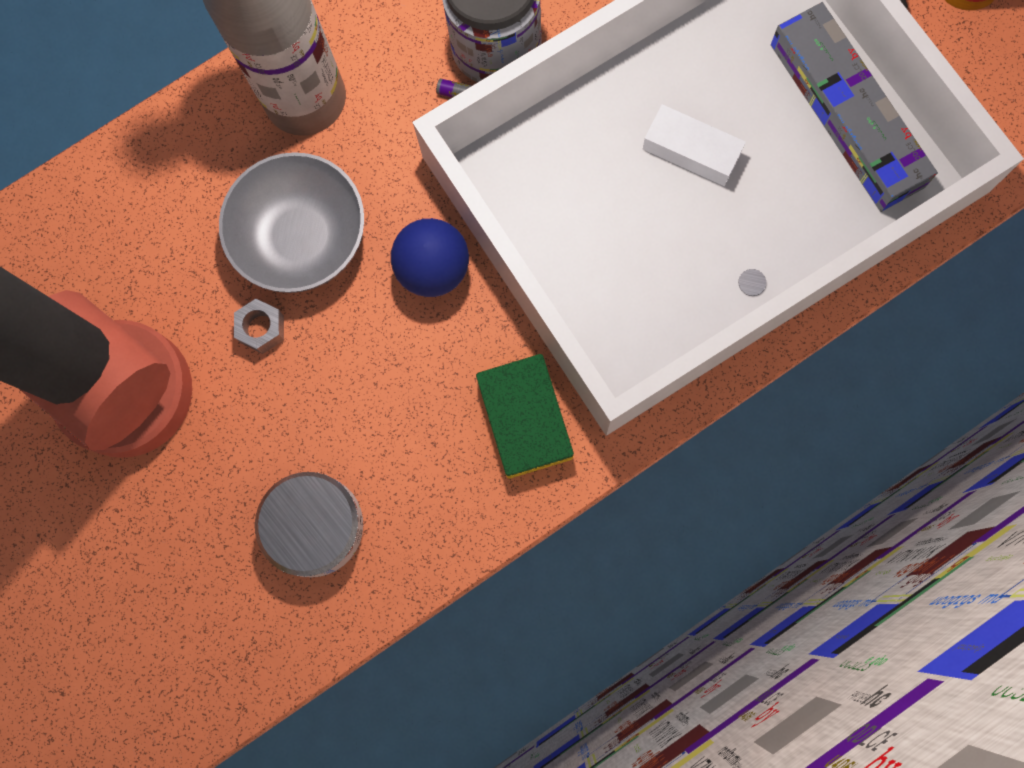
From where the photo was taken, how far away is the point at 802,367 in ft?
5.839

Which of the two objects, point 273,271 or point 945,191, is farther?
point 273,271

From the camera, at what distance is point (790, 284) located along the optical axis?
981mm

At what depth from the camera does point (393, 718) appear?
169.7cm

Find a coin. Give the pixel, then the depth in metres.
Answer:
[752,282], 0.980 metres

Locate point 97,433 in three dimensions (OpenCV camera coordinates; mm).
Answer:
(-318, 38, 872)

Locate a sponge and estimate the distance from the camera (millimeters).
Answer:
[525,416], 944 millimeters

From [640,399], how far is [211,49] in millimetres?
1332

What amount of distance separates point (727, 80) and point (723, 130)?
4.8cm

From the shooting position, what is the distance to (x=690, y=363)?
897 mm

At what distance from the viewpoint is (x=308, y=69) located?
36.46 inches

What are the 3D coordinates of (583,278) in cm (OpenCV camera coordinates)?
(6.2, -9.2, 98.8)

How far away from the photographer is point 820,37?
38.81 inches

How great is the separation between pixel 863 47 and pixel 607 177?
0.260m

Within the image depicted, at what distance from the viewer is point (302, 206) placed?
3.313 ft

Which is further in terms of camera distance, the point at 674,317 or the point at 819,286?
the point at 674,317

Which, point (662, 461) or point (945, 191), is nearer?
point (945, 191)

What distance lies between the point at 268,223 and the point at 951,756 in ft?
2.431

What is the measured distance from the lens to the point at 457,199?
0.966 metres
